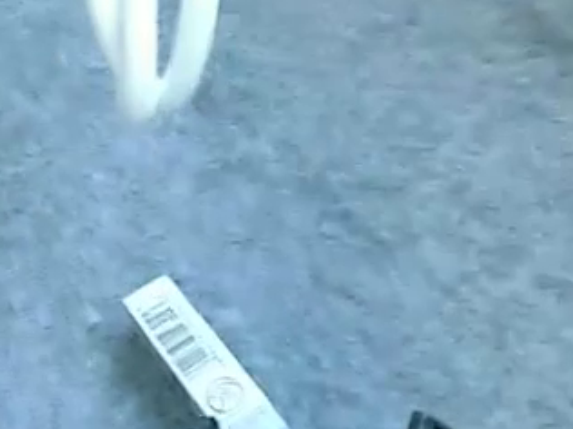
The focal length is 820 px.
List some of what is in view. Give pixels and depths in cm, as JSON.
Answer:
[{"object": "small white stationery box", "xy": [205, 375], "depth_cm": 21.2}]

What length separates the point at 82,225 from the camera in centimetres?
26.5

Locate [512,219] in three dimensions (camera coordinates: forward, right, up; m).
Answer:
(0.258, 0.071, -0.002)

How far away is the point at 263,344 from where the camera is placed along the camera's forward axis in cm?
23.5

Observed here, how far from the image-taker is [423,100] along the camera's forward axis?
292 millimetres

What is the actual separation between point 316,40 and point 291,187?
7.2 centimetres

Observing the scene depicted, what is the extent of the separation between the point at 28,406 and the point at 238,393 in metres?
0.064

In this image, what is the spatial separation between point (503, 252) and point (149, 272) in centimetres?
10.9

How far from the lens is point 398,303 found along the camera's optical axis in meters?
0.242

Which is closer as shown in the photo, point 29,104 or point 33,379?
point 33,379

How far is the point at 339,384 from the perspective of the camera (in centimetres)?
22.6

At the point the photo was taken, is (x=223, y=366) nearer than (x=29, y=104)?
Yes

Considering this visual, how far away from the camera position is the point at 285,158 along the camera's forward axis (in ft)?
0.914

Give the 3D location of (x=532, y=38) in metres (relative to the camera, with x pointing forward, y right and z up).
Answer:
(0.310, 0.091, 0.064)

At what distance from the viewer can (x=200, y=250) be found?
0.257 m

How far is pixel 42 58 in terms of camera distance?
0.316m

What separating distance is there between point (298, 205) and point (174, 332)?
0.066 meters
